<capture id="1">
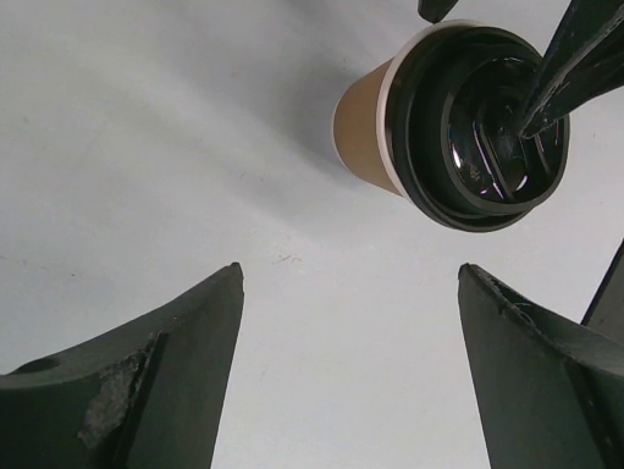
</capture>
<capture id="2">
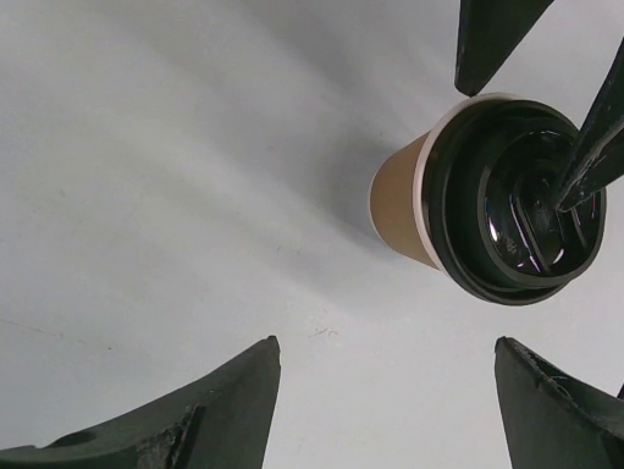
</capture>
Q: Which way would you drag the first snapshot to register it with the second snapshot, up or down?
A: Down.
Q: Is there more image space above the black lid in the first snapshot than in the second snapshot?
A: No.
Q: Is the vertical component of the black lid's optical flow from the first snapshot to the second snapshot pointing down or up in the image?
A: Down.
